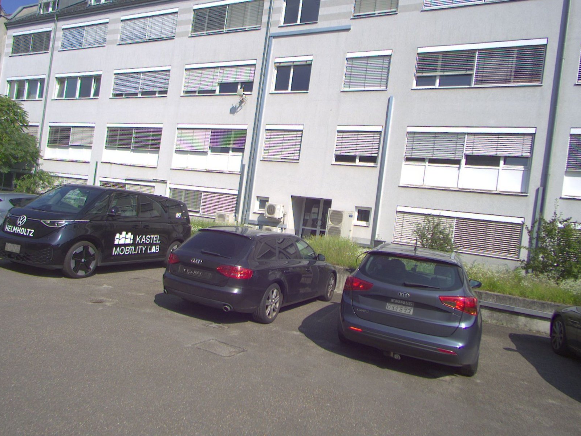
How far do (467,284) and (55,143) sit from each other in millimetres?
26935

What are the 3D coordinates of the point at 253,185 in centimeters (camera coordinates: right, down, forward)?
(-175, -146, 1676)

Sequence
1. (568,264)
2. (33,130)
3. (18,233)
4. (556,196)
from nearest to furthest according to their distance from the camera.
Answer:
(18,233)
(568,264)
(556,196)
(33,130)

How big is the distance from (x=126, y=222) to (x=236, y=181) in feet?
31.3

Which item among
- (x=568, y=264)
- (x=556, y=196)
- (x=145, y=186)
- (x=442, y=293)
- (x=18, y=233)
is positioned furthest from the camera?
(x=145, y=186)

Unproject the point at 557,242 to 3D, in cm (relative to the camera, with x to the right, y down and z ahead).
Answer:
(811, 72, 1121)

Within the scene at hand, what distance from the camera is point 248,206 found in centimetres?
1681

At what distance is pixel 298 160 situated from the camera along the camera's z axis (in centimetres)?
1620

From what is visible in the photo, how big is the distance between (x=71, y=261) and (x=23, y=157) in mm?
16972

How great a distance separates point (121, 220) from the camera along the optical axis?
782cm

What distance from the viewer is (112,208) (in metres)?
7.56

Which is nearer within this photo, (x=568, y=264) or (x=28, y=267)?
(x=28, y=267)

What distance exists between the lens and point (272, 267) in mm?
5677

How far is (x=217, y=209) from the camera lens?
17578 millimetres

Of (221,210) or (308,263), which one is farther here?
(221,210)

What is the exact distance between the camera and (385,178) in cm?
1462

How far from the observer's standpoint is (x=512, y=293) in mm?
8485

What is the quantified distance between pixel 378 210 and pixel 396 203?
0.74 metres

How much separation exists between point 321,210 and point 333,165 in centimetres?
261

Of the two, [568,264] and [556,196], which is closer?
[568,264]

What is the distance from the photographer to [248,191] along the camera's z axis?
1685cm

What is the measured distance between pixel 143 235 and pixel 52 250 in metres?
2.18

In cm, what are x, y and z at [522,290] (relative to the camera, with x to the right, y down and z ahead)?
(537, 163, 849)
